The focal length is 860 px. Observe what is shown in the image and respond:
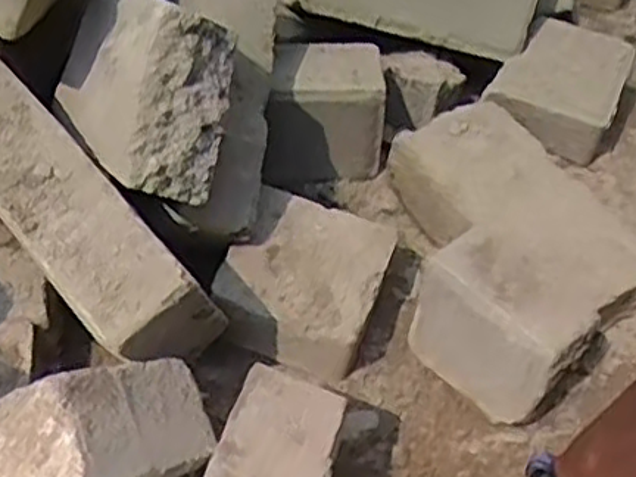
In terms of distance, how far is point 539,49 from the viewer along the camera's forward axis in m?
0.750

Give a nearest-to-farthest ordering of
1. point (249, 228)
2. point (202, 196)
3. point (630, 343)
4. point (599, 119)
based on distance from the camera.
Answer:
point (202, 196), point (249, 228), point (630, 343), point (599, 119)

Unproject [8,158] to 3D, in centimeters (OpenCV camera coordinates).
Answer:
(-18.2, -4.7, 50.4)

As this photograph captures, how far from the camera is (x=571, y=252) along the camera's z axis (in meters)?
0.606

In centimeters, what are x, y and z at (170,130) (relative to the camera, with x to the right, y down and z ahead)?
(-8.7, -6.3, 50.4)

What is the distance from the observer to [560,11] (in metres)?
0.774

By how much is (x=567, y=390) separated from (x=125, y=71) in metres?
0.371

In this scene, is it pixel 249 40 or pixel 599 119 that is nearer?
pixel 249 40

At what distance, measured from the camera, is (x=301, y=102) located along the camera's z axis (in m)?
0.648

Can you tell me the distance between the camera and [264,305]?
22.71 inches

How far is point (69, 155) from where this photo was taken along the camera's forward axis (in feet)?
1.645

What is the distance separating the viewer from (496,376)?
569 millimetres

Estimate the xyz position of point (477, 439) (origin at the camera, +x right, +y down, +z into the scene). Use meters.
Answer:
(0.110, 0.138, 0.593)

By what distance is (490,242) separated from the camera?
0.579 m

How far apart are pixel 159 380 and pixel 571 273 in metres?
0.287

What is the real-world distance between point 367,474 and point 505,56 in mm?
382

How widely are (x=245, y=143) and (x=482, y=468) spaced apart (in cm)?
27.2

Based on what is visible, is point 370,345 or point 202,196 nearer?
point 202,196

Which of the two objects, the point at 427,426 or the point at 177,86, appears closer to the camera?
the point at 177,86

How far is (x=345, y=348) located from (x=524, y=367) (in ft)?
0.380

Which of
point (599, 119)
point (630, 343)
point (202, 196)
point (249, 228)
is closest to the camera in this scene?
point (202, 196)

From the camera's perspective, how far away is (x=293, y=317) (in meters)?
0.572

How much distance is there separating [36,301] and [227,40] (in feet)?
0.702
